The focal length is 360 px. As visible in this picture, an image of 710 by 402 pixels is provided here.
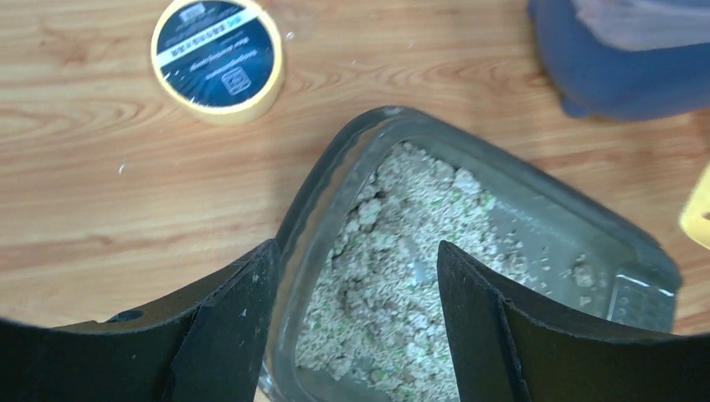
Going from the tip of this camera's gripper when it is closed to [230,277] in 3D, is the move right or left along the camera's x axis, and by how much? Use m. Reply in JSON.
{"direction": "left", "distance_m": 0.034}

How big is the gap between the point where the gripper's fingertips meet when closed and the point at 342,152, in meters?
0.122

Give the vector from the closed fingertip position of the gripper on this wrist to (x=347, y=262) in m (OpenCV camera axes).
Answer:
(-0.011, 0.034, 0.175)

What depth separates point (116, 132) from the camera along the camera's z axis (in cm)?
32.0

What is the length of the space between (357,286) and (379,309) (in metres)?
0.031

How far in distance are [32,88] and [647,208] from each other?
2.061 feet

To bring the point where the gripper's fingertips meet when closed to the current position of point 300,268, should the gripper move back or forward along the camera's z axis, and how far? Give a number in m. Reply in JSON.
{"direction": "forward", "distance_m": 0.083}

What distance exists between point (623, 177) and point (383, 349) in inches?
12.93

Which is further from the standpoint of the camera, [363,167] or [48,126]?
[48,126]

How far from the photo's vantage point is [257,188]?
33.8 centimetres

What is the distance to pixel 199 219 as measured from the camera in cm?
32.7

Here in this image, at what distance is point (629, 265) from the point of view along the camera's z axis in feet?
1.024

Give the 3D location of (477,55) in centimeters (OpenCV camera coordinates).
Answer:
(12.4, -15.9, 38.5)

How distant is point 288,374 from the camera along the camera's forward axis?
0.224 meters

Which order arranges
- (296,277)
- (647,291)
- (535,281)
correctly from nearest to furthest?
(296,277)
(647,291)
(535,281)

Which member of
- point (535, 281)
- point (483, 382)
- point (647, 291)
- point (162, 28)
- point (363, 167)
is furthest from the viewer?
point (535, 281)

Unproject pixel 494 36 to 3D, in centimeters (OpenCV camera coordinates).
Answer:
(14.4, -18.2, 39.0)

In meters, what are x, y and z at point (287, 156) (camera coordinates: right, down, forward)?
(-0.070, -0.046, 0.344)

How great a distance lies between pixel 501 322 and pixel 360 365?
280 millimetres

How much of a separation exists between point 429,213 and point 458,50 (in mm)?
178

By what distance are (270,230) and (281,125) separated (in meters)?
0.101

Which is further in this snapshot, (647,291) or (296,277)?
(647,291)

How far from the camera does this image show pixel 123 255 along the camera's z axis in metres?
0.313

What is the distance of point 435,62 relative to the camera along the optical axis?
377mm

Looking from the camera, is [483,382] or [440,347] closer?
[483,382]

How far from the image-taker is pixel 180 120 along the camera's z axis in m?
0.330

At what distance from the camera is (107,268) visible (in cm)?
31.1
